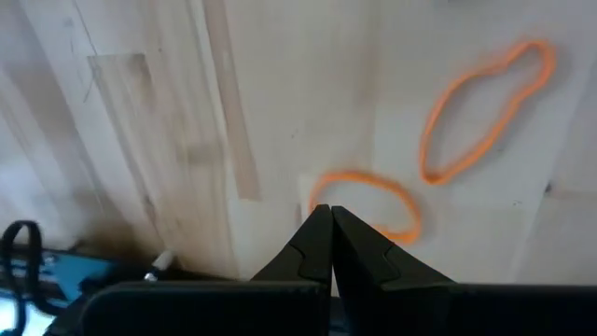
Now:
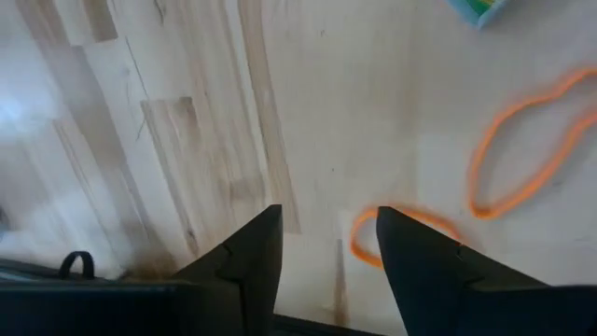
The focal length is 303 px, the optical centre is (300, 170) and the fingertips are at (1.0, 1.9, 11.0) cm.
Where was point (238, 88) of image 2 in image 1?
[195, 46]
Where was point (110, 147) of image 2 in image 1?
[54, 108]
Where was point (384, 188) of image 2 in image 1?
[343, 153]
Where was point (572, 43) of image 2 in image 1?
[521, 12]
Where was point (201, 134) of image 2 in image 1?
[157, 95]
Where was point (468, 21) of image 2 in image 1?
out of view
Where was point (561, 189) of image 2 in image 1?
[503, 155]
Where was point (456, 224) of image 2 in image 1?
[409, 189]
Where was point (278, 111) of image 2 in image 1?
[237, 73]
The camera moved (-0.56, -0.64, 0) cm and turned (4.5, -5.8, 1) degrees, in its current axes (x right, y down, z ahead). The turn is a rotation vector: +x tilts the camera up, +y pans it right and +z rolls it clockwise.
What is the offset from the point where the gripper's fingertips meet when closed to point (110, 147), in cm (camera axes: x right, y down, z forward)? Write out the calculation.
Match in image 1: (54, 108)
Lens distortion: small
Corrected for the turn = (54, 108) rotated by (-4.5, 5.8, -1) degrees = (103, 140)
Shift in x = 103 - 110 = -7 px, too small to triangulate
Depth ~ 23.2 cm
Right of the camera ~ -14.7 cm
Down from the camera ~ -1.7 cm
From the fingertips = (right, down, depth) - fingertips = (-14.7, -1.7, 23.2) - (1.0, 1.9, 11.0) = (-15.7, -3.6, 12.2) cm
Between the fingers? no
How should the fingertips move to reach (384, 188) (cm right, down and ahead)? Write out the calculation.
Match in image 1: (343, 153)
Lens distortion: small
Corrected for the turn = (343, 153) rotated by (-4.5, 5.8, -1) degrees = (375, 176)
Shift in y = 176 - 188 = -12 px
Pixels from centre = 176 - 170 = 6 px
Depth = (focal length * move down - pixels from centre * move ahead) / shift = (303 * (-0.64) - 6 * 0) / (-12) = (-193.92 - 0) / (-12) = -193.92 / (-12) = 16.2 cm
Right of the camera = (x - centre x) * depth / focal length = (384 - 300) * 16.2 / 303 = 4.5 cm
Down from the camera = (y - centre y) * depth / focal length = (188 - 170) * 16.2 / 303 = 1.0 cm
From the fingertips = (right, down, depth) - fingertips = (4.5, 1.0, 16.2) - (1.0, 1.9, 11.0) = (3.5, -0.9, 5.2) cm
Between the fingers? no
